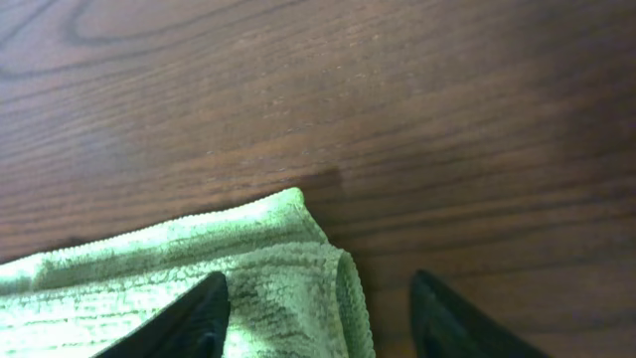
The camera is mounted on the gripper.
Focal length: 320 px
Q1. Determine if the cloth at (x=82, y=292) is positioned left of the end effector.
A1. yes

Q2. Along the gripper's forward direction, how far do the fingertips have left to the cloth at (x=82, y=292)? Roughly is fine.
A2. That'd be 1 in.

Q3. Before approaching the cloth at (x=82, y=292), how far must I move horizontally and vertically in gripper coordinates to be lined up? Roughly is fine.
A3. Go 4 in left and 1 in down.

